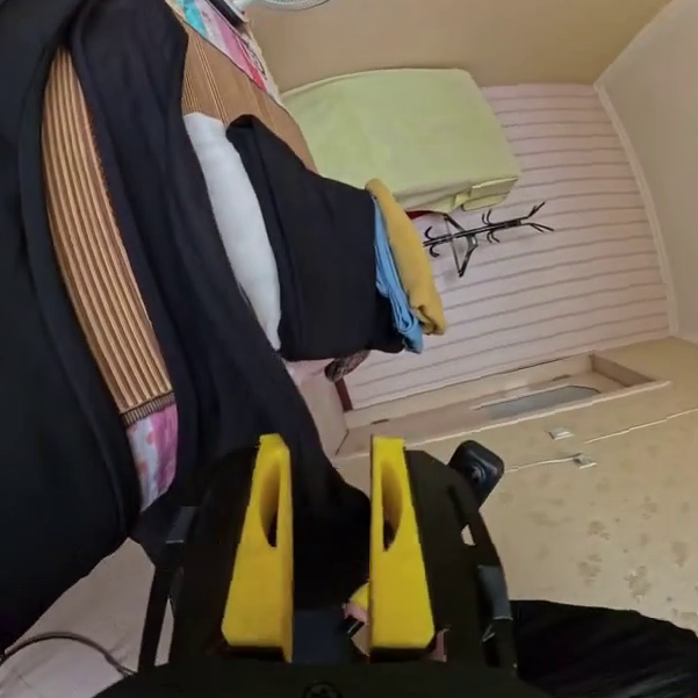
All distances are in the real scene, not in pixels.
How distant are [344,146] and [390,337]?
57.28 inches

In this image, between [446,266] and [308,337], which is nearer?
[308,337]

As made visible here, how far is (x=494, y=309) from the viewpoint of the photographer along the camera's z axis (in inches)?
83.34

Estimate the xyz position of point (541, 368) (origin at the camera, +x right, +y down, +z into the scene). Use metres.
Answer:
(1.365, 0.070, 2.137)

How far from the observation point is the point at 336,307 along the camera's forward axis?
0.489m

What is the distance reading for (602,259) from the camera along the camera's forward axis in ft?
6.269

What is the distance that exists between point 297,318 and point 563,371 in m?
2.346

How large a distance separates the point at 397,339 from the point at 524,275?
5.962 ft

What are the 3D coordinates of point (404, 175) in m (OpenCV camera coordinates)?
(0.286, -0.917, 1.642)

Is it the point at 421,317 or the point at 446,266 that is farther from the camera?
the point at 446,266

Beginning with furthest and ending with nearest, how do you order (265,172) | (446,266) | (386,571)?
1. (446,266)
2. (265,172)
3. (386,571)

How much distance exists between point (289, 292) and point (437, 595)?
1.198 feet

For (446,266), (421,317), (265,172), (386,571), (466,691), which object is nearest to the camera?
(466,691)

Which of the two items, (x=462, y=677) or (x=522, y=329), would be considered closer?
(x=462, y=677)

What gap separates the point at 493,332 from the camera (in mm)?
2155

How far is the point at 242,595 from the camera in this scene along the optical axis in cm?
5.5

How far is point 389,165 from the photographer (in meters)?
1.634

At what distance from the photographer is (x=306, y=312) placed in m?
0.418

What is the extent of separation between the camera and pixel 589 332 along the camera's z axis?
2026mm

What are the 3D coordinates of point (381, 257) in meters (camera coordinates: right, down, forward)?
(0.056, -0.163, 0.582)

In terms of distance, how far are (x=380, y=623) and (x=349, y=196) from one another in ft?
1.943

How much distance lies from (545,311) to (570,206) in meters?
0.768

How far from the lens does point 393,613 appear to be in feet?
0.174
